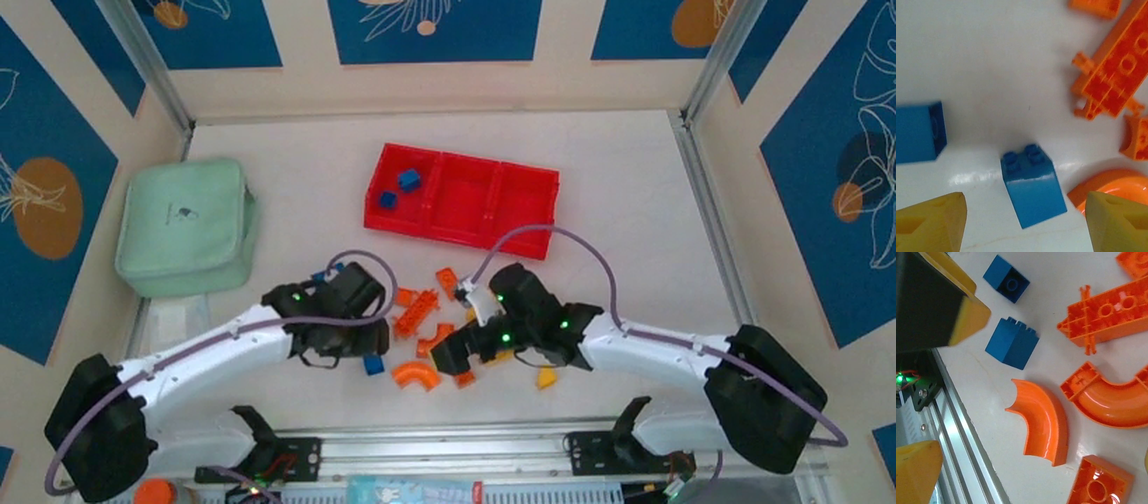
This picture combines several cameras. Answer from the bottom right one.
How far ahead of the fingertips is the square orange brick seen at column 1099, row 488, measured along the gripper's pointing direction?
0.8 inches
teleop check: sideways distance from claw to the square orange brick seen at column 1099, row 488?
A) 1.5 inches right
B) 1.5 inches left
A
